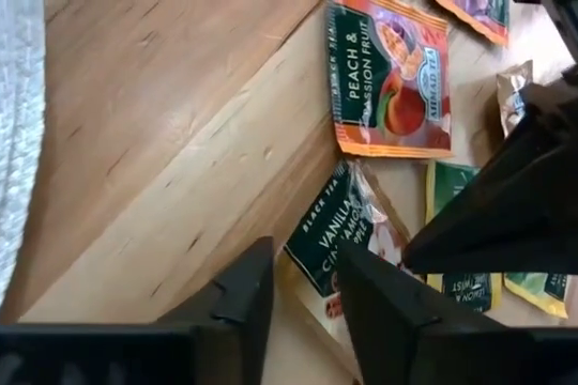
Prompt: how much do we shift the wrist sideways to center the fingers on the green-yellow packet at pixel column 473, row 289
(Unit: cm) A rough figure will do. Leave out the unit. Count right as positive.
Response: 8

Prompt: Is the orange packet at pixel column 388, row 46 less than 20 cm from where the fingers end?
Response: yes

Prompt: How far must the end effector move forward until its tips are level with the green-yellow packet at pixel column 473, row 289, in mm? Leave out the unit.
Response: 47

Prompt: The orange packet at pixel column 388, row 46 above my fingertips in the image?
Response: yes

